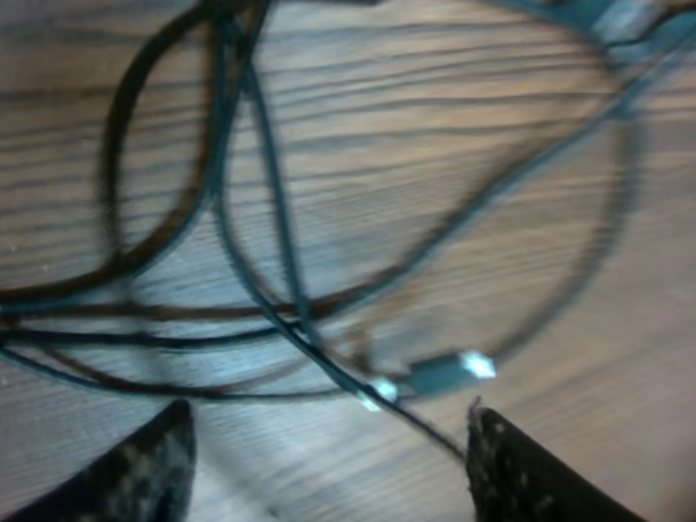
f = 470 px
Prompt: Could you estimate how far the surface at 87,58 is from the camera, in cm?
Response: It's 11.7 cm away.

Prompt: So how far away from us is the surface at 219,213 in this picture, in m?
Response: 0.144 m from the camera.

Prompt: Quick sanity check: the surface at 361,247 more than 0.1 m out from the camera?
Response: Yes

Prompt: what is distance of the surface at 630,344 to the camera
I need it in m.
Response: Maybe 0.234 m.

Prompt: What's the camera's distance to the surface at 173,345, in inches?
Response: Estimated at 6.2 in.

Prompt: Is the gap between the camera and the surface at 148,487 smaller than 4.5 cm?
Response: No

